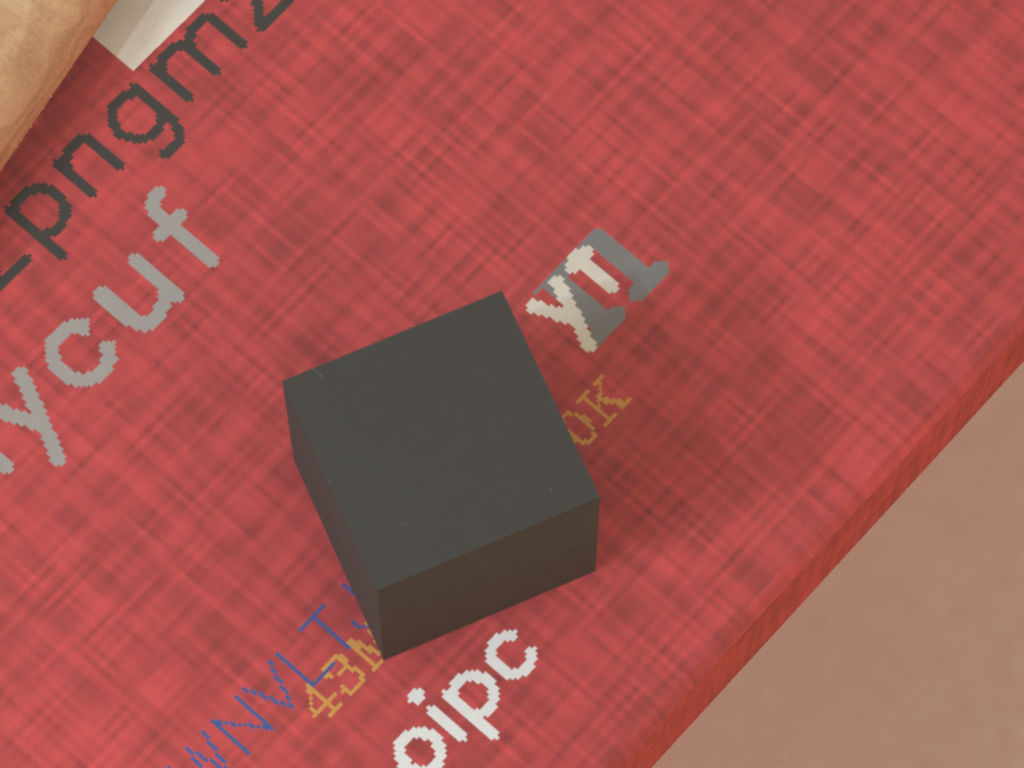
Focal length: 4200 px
| camera range to the block at (443, 474) | 706 millimetres |
| the spot at pixel (389, 586) z distance from camera | 699 millimetres |
| depth reading for the spot at pixel (313, 486) | 733 millimetres |
| the spot at pixel (49, 38) depth estimate | 755 millimetres |
| the spot at pixel (313, 486) to the block at (443, 474) dist | 36 millimetres |
| true distance the spot at pixel (31, 684) to the spot at pixel (560, 549) | 96 millimetres |
| camera-to-spot at pixel (535, 510) distance | 703 millimetres |
